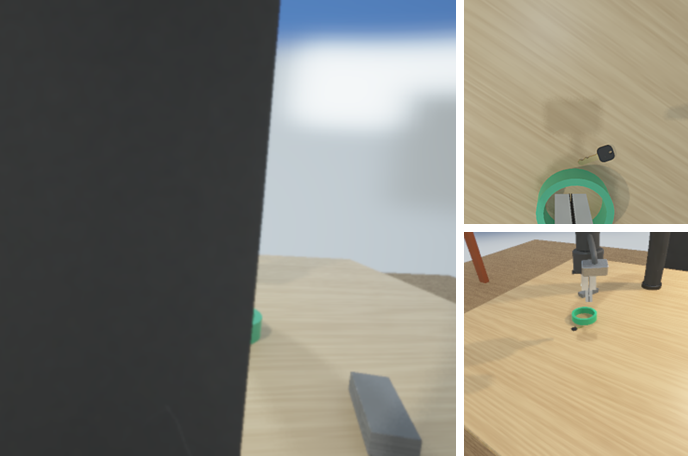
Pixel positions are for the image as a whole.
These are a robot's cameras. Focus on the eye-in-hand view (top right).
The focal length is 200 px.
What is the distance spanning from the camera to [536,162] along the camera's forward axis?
24.6 cm

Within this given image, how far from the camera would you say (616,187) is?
263 millimetres

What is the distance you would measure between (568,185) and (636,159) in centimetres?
9.3

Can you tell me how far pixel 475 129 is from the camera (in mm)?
230

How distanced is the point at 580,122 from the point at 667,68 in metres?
0.12

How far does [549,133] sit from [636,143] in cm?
10.8

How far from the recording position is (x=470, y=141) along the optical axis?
0.23 metres

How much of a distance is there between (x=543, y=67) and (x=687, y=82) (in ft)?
0.55

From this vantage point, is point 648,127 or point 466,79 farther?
point 648,127

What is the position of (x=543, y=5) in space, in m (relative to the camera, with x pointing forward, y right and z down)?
(0.209, -0.036, -0.114)

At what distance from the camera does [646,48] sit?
22.9cm

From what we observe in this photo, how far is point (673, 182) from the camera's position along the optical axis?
0.881 ft

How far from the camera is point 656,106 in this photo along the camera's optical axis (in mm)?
245

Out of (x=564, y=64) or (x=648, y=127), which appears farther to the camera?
(x=648, y=127)

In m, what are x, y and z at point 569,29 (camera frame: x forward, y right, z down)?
(0.217, -0.007, -0.091)

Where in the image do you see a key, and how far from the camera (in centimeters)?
[600, 155], 24.8 centimeters

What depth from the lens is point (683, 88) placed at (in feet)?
0.80
